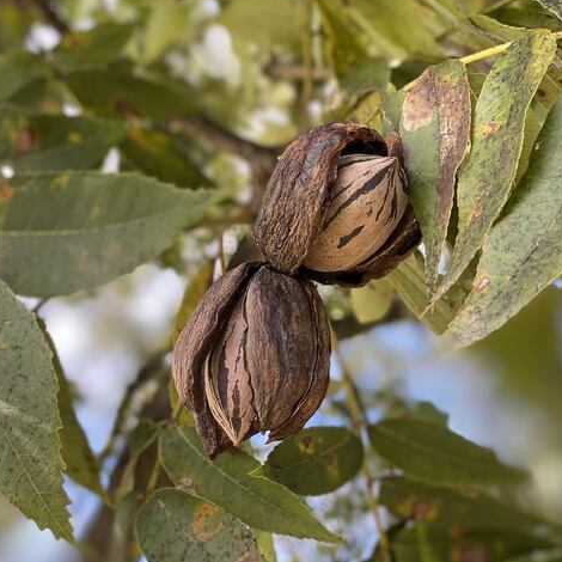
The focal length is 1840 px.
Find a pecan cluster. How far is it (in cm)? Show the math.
Position in the image: (279, 294)
Opposite edges: (205, 445), (377, 134)
Apparent size = √((377 − 205)² + (445 − 134)²) = 355 px
Actual size ≈ 8.6 cm
Depth = focal length × actual size / apparent size = 1840 × 8.6 / 355 = 44.6 cm
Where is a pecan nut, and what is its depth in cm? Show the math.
Position in the image: (252, 356)
Opposite edges: (214, 454), (283, 275)
Apparent size = √((283 − 214)² + (454 − 275)²) = 192 px
Actual size ≈ 4.6 cm
Depth = focal length × actual size / apparent size = 1840 × 4.6 / 192 = 44.1 cm
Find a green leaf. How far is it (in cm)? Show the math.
Position in the image: (496, 146)
Opposite edges: (441, 294), (532, 34)
Apparent size = √((532 − 441)² + (294 − 34)²) = 275 px
Actual size ≈ 6.6 cm
Depth = focal length × actual size / apparent size = 1840 × 6.6 / 275 = 44.2 cm
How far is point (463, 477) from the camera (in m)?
0.56
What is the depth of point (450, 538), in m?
0.59
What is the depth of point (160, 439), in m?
0.50
